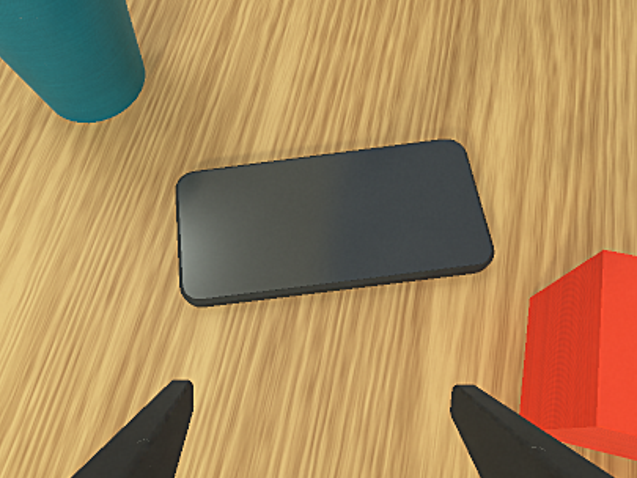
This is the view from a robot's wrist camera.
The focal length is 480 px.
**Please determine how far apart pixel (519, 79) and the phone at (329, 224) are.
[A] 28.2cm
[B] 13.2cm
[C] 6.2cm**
B

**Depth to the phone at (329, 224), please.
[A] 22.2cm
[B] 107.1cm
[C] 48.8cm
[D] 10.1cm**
A

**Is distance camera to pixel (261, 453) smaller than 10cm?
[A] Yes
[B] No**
B

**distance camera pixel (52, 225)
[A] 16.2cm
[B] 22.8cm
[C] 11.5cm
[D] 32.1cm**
B

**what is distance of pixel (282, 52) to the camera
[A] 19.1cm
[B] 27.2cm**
B

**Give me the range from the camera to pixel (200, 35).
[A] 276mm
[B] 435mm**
A

